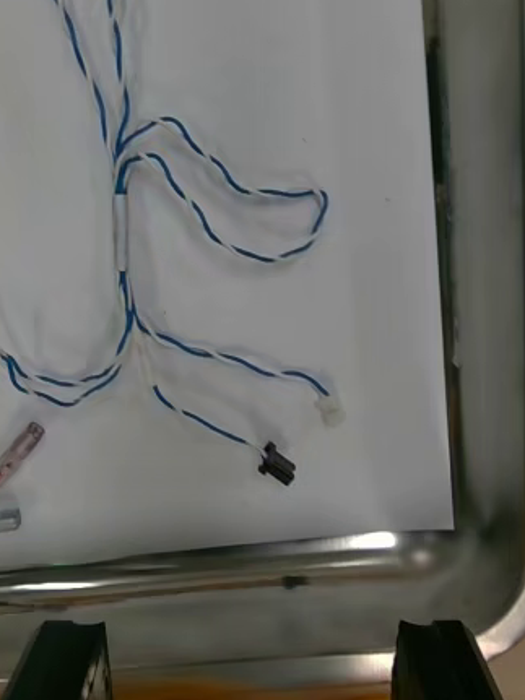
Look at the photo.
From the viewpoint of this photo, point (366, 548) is 19.8 centimetres away.
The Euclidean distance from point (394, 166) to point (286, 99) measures 3.2 centimetres.
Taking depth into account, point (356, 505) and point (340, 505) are 0.5 centimetres apart.
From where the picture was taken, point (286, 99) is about 15.8 centimetres away.
